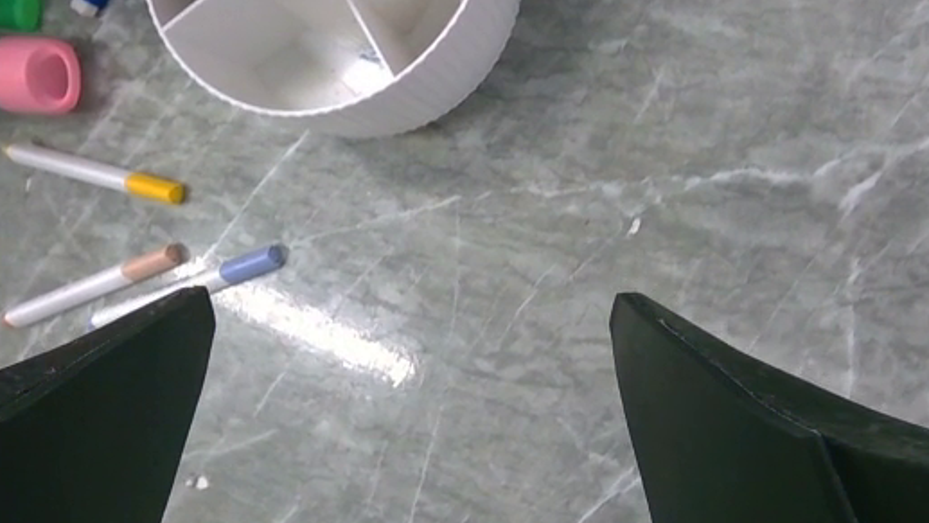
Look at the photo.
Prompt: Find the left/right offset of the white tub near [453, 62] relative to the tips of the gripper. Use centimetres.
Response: Close to 1.2 cm to the right.

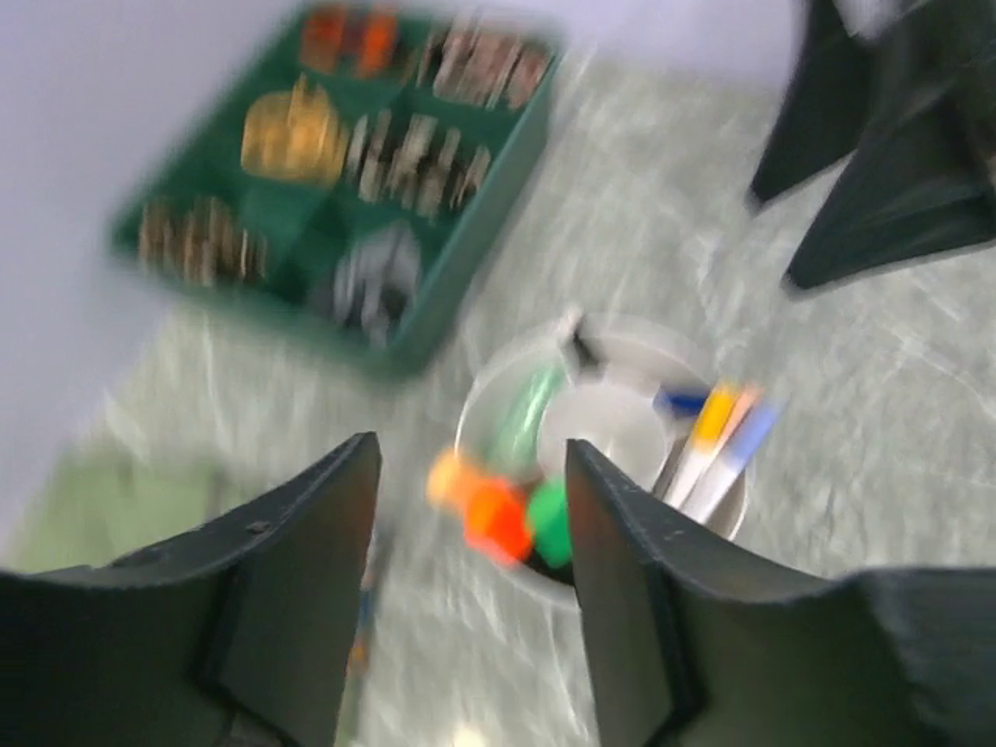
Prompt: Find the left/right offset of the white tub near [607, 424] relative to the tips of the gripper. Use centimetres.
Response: Close to 5.9 cm to the right.

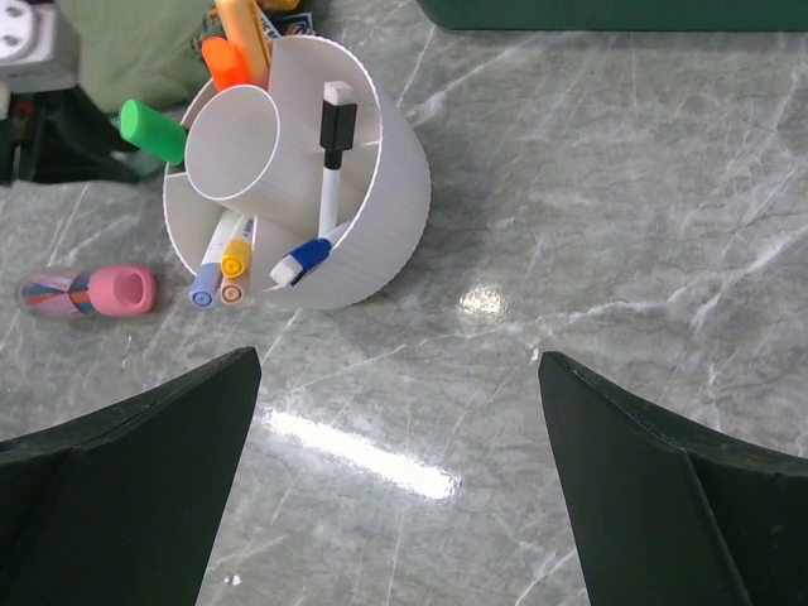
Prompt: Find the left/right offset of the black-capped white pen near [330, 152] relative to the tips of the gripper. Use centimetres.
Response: Close to 3.7 cm to the left.

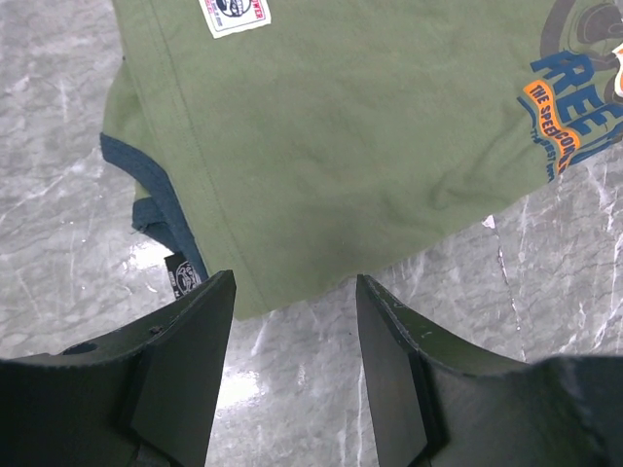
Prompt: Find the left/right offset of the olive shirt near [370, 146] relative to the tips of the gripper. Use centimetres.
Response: Close to 4.5 cm to the right.

